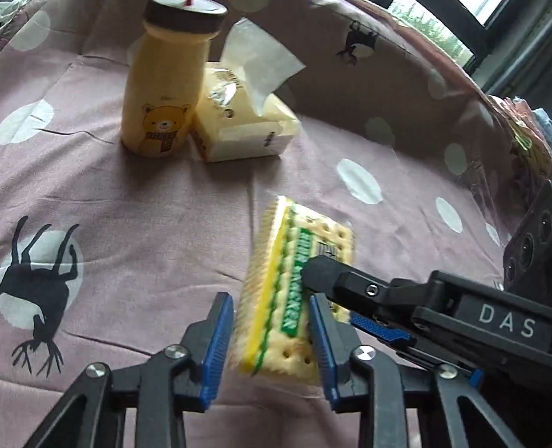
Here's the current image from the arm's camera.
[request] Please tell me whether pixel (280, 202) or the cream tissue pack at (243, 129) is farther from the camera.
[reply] The cream tissue pack at (243, 129)
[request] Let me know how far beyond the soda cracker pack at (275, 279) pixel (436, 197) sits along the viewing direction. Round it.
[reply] 27 cm
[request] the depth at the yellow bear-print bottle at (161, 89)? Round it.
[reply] 17 cm
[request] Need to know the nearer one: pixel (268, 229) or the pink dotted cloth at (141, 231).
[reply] Pixel (268, 229)
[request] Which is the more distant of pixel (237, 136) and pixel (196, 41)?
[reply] Pixel (237, 136)
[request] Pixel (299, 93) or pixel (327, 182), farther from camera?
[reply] Pixel (299, 93)
